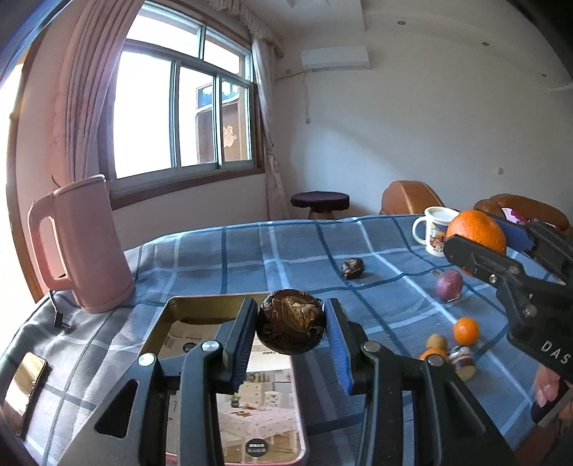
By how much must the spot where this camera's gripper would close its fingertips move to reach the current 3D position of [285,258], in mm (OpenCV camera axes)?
(-5, -14, 298)

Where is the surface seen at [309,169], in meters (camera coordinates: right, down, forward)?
(0.263, -0.949, 2.577)

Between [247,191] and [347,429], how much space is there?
87.11 inches

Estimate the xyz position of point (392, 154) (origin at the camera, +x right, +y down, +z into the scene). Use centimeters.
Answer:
(119.0, -105.7, 215.8)

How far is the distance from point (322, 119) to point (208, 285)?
253.3 centimetres

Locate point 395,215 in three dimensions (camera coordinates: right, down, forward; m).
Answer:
(0.282, -0.082, 0.528)

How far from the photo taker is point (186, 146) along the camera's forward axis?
1.43 meters

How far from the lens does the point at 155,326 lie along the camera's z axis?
0.20 metres

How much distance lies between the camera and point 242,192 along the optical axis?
2080 millimetres

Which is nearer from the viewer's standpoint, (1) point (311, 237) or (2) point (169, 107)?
(1) point (311, 237)

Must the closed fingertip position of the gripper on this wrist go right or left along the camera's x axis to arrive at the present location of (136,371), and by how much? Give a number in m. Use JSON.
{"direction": "left", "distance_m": 0.055}

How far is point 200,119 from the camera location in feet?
4.93

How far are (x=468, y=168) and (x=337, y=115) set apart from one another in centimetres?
172.5

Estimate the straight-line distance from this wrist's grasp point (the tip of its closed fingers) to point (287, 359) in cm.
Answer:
12.1

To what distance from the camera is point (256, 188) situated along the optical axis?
2.33 m

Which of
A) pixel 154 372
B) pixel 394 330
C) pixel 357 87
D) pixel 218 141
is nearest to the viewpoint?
pixel 154 372

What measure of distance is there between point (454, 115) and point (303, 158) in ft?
6.59

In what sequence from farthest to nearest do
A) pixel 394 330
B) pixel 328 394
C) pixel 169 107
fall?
1. pixel 169 107
2. pixel 394 330
3. pixel 328 394

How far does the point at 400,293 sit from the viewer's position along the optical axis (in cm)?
31.3

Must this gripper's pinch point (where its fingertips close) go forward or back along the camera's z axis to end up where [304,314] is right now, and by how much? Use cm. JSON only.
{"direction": "back", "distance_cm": 2.2}

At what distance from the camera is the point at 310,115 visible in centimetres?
230.2

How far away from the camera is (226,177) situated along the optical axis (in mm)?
1810

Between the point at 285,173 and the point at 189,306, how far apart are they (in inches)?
103.58

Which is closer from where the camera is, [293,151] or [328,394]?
[328,394]

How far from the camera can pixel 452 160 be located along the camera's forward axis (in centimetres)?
188.5

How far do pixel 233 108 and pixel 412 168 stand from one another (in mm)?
2078
